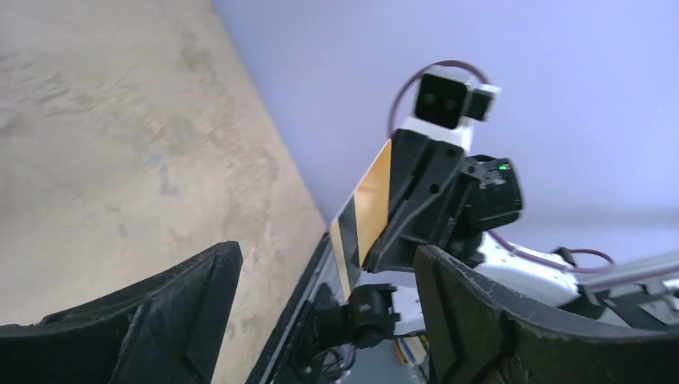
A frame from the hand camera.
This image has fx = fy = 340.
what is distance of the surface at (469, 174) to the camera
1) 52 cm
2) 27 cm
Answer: 2)
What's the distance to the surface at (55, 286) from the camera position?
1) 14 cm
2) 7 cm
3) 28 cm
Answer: 3)
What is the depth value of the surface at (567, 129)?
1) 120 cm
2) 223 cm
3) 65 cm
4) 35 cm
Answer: 3)
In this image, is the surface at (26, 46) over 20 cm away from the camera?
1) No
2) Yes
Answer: 2)
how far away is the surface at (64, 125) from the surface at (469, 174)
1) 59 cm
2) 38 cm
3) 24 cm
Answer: 2)
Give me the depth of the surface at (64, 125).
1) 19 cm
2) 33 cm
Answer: 2)
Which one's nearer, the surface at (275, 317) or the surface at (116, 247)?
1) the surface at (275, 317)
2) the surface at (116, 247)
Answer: 2)
